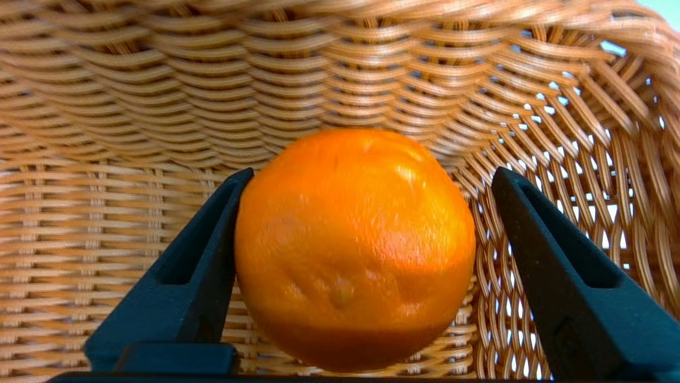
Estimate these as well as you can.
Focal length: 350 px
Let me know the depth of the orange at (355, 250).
8.4 centimeters.
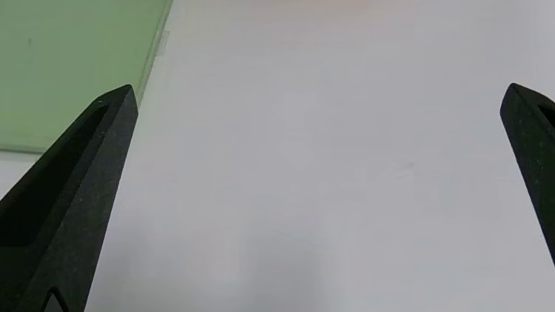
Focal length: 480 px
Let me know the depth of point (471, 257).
30.2 centimeters.
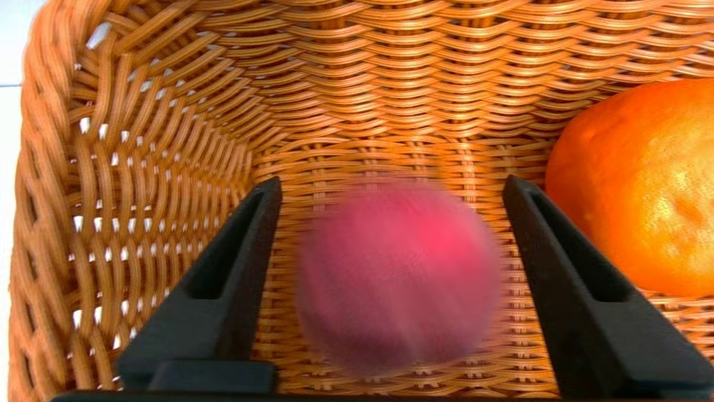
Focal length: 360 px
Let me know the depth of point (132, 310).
11.1 centimeters.
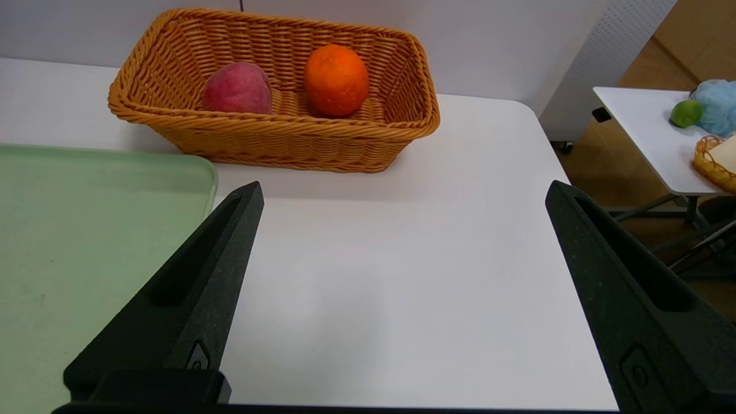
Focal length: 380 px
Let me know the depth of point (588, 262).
10.2 centimeters.
